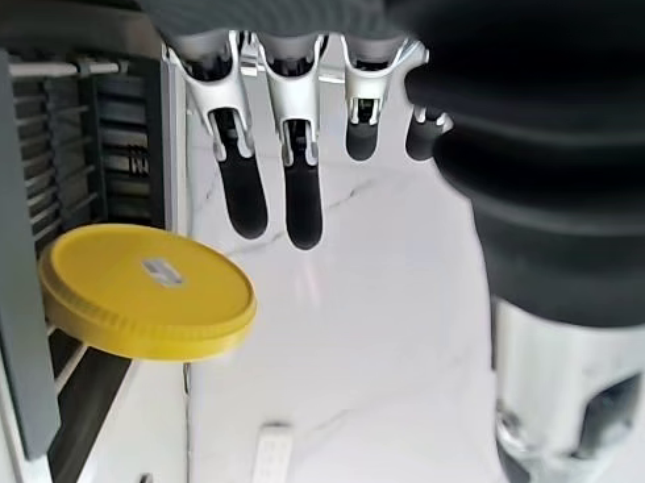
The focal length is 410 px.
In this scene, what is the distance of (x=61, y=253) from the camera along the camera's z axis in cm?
35.1

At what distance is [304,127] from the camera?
14.8cm

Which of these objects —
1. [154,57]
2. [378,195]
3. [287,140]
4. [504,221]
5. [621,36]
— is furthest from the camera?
[378,195]

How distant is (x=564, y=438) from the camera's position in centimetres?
7.4

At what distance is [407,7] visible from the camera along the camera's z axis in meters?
0.062

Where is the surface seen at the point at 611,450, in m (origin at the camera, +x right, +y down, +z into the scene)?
(0.058, 0.042, 0.077)

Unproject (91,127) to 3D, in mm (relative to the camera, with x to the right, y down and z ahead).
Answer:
(-265, -132, 502)

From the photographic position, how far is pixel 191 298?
0.394m

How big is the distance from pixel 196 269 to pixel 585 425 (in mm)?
405

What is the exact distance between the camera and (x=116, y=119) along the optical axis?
0.508m

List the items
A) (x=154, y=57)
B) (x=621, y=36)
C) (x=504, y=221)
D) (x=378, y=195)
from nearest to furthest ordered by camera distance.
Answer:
(x=621, y=36) → (x=504, y=221) → (x=154, y=57) → (x=378, y=195)

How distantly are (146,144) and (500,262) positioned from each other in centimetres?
52.2

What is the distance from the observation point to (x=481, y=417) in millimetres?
1024

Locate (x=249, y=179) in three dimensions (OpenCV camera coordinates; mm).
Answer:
(-26, -22, 149)

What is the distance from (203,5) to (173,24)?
0.035ft

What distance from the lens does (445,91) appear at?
0.062 metres

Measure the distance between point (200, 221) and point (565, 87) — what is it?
2.361 ft

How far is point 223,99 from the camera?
0.406ft

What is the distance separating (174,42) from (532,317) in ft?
0.324

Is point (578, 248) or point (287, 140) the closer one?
point (578, 248)

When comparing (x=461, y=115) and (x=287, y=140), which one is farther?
(x=287, y=140)

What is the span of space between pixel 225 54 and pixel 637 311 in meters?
0.107
